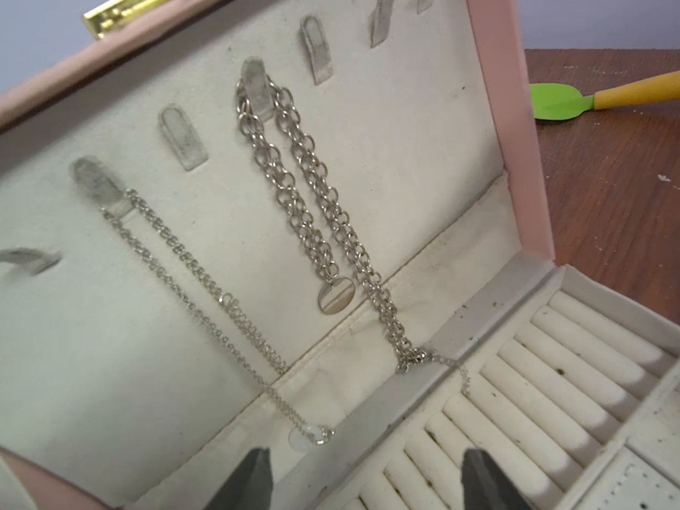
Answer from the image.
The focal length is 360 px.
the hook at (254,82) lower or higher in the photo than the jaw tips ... Higher
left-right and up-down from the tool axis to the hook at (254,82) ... Left 4 centimeters and up 8 centimeters
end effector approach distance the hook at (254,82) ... 9 centimeters
